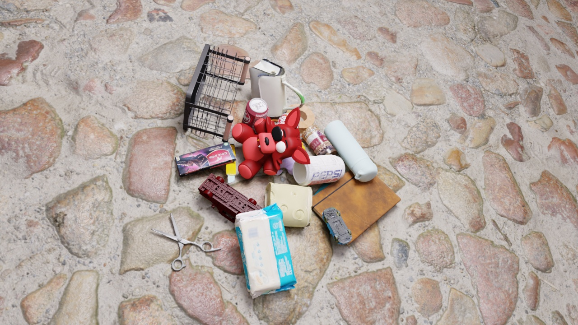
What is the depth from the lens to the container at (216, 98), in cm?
116.3
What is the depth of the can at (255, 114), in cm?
118.4
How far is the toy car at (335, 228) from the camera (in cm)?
108.3
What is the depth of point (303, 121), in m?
1.269
